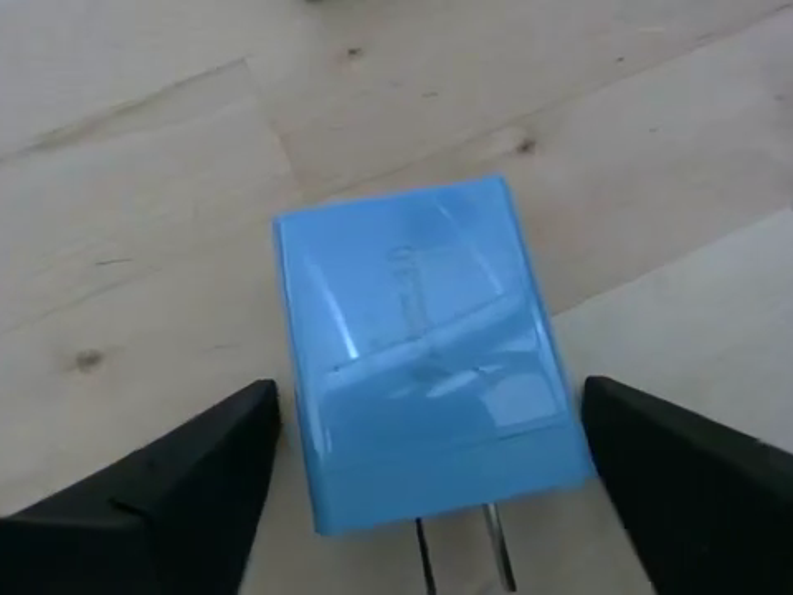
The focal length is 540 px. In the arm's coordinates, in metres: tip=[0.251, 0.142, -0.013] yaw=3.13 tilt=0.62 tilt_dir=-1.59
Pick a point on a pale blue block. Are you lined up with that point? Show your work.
Pale blue block: pixel (422, 380)
Where the gripper would land if lowered vertically: (427, 396)
Error right in the picture ~ -0.004 m
Error up in the picture ~ 0.000 m
Picture right, in the arm's axes = (cos(yaw), sin(yaw)) = (cos(3.13), sin(3.13)) = (-1.000, 0.012)
Picture up, in the arm's axes = (-sin(yaw), cos(yaw)) = (-0.012, -1.000)
Move = error right * picture right + error up * picture up = -0.004 * (-1.000, 0.012) + 0.000 * (-0.012, -1.000) = (0.004, 0.000) m
New position = tip + move = (0.251, 0.142) + (0.004, 0.000) = (0.255, 0.142) m
Length of the move = sqrt(0.004**2 + 0.000**2) = 0.004 m
Lined up (within 0.02 m)? 0.004 < 0.02, so yes
